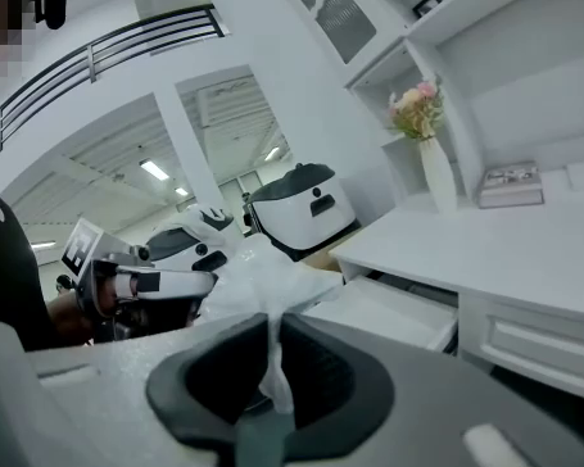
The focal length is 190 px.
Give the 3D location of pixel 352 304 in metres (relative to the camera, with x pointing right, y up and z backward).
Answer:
(0.179, -0.211, -0.553)

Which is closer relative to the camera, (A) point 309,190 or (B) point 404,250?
(B) point 404,250

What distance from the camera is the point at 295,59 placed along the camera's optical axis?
1.11 meters

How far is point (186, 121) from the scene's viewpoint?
1.46 metres

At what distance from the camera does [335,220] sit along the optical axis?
1114 mm

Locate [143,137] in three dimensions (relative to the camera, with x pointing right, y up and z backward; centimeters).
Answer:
(-220.6, 140.4, -219.8)

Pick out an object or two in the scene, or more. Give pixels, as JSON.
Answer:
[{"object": "white wad", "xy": [257, 284]}]

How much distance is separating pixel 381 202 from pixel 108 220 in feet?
16.56

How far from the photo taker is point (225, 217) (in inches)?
37.10

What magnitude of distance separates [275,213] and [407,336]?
850 millimetres

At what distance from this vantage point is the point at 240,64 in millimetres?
1601

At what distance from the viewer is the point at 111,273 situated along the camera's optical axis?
16.8 centimetres

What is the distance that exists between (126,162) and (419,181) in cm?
385.4

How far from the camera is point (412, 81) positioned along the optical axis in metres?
0.61

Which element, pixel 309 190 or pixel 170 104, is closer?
pixel 309 190

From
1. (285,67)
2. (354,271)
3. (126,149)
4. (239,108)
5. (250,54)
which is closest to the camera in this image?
(354,271)

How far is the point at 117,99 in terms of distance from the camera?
116.2cm

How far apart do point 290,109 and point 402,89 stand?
1.10 m
